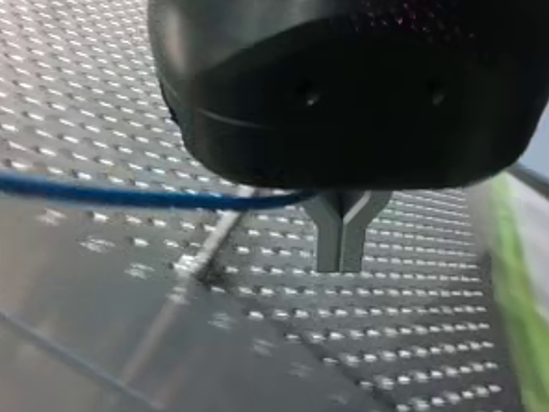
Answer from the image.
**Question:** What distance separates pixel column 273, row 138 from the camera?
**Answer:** About 8.5 centimetres.

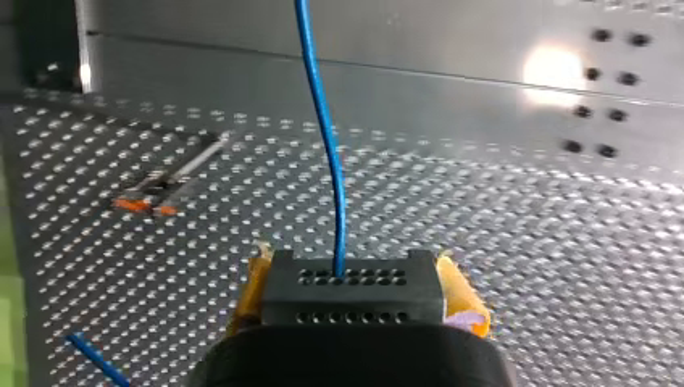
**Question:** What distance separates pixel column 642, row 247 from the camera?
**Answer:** About 44.6 centimetres.

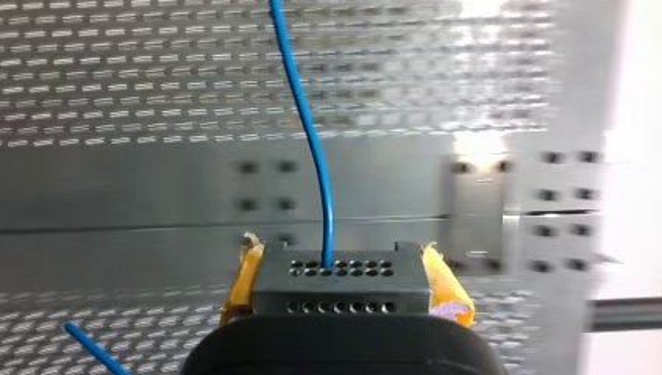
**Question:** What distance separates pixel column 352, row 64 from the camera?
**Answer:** About 36.2 centimetres.

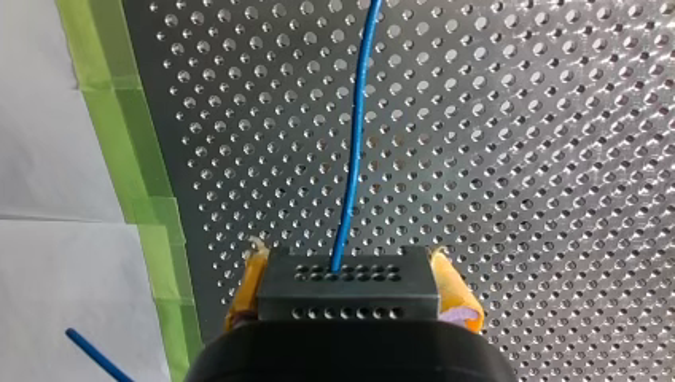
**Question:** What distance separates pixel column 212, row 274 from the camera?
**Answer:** About 44.6 centimetres.

